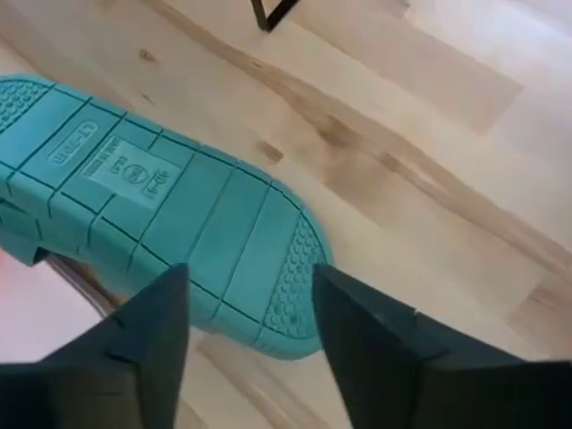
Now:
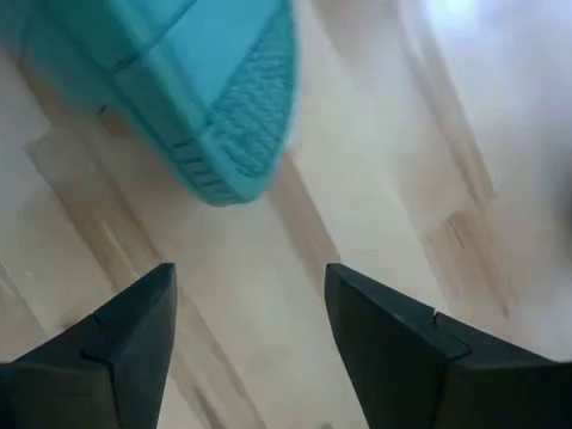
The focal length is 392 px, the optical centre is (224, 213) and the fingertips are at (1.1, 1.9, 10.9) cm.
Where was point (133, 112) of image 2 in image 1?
[226, 333]
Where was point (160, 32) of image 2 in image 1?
[221, 298]
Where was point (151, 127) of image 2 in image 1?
[236, 337]
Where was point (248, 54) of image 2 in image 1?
[281, 268]
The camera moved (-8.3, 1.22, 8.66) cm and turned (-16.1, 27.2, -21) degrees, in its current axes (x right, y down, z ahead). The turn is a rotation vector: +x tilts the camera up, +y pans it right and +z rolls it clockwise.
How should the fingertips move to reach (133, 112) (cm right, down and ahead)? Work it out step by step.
In image 1: (226, 333)
Lens distortion: small
With the camera's turn undone = (226, 333) rotated by (16.1, -27.2, 21) degrees = (4, 183)
Shift in x = 4 - 133 = -129 px
Pixels from centre = 4 - 224 = -220 px
Depth = (focal length · move right - pixels from centre · move ahead) / shift = (392 · (-8.3) - (-220) · 8.66) / (-129) = (-3253.6 - (-1905.2)) / (-129) = -1348.4 / (-129) = 10.5 cm
Right of the camera = (x - centre x) · depth / focal length = (133 - 224) · 10.5 / 392 = -2.4 cm
Down from the camera = (y - centre y) · depth / focal length = (112 - 213) · 10.5 / 392 = -2.7 cm
Offset = (right, down, depth) - fingertips = (-2.4, -2.7, 10.5) - (1.1, 1.9, 10.9) = (-3.5, -4.6, -0.4) cm
Would closing now pinch that exact spot? no
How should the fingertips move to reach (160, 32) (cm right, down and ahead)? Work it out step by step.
In image 1: (221, 298)
Lens distortion: small
With the camera's turn undone = (221, 298) rotated by (16.1, -27.2, 21) degrees = (10, 146)
Shift in x = 10 - 160 = -150 px
Pixels from centre = 10 - 224 = -214 px
Depth = (focal length · move right - pixels from centre · move ahead) / shift = (392 · (-8.3) - (-214) · 8.66) / (-150) = (-3253.6 - (-1853.24)) / (-150) = -1400.36 / (-150) = 9.3 cm
Right of the camera = (x - centre x) · depth / focal length = (160 - 224) · 9.3 / 392 = -1.5 cm
Down from the camera = (y - centre y) · depth / focal length = (32 - 213) · 9.3 / 392 = -4.3 cm
Offset = (right, down, depth) - fingertips = (-1.5, -4.3, 9.3) - (1.1, 1.9, 10.9) = (-2.6, -6.2, -1.6) cm
Would closing now pinch that exact spot? no
